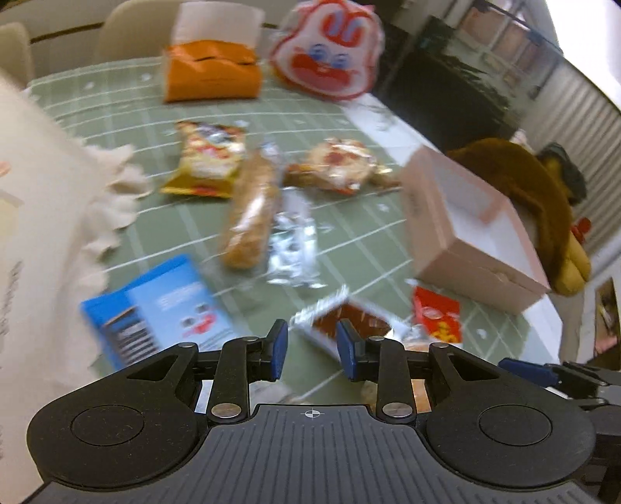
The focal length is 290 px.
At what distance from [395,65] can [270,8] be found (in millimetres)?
1426

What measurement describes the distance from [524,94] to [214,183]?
7.392 ft

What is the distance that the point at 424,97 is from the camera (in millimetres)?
1899

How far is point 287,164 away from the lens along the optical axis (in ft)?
0.993

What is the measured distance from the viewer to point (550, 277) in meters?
0.619

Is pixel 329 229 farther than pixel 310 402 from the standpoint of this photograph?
Yes

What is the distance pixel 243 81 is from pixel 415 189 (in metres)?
0.300

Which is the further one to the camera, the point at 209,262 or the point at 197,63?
the point at 197,63

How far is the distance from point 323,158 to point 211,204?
0.146m

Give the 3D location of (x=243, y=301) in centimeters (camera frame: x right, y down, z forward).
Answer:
(-5.1, 3.4, 21.5)

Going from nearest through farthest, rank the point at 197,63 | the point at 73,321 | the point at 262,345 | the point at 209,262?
the point at 262,345, the point at 73,321, the point at 209,262, the point at 197,63

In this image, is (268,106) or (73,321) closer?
(73,321)

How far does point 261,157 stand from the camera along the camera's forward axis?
10.54 inches

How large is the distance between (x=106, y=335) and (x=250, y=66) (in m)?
0.418

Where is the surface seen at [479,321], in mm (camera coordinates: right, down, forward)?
(201, 78, 298)

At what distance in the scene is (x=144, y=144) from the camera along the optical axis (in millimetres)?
272

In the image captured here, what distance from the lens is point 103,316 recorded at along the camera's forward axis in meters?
0.152

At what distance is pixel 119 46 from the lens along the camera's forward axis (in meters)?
0.462

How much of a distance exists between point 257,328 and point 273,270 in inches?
2.16

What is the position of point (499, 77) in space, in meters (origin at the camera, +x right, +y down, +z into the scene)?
(1.396, -1.328, 1.507)

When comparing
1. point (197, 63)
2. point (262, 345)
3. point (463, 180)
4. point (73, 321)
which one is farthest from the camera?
point (463, 180)

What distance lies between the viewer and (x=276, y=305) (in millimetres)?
223

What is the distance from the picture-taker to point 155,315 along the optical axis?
0.168m
